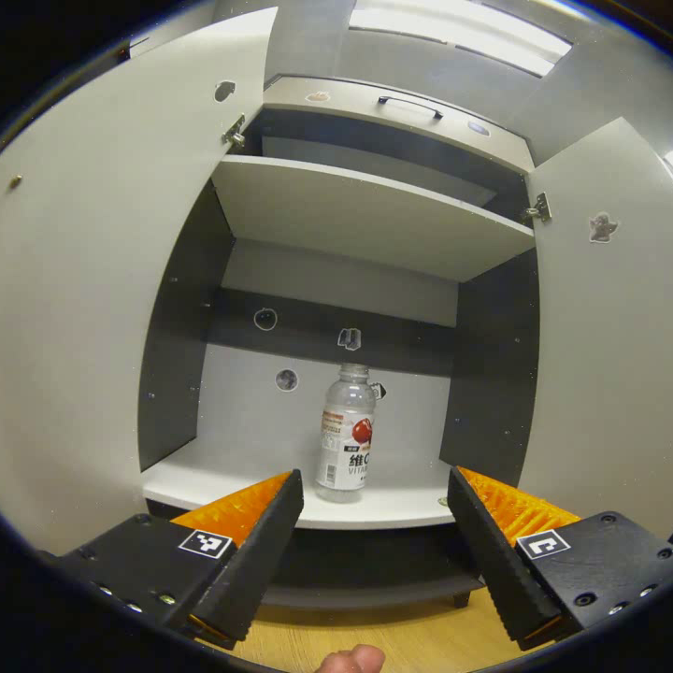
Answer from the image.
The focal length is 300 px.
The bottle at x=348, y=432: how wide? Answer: Probably around 6.1 centimeters.
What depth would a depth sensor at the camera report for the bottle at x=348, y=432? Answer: I'd say 32.3 centimeters.
